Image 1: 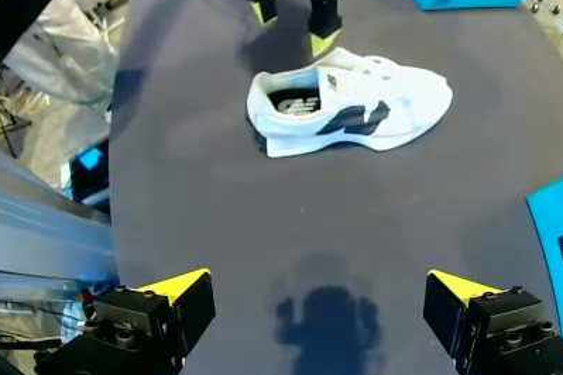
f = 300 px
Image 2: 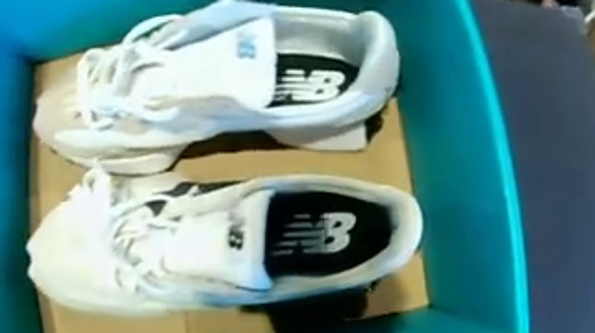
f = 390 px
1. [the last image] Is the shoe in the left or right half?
left
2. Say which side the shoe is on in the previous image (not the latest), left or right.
right
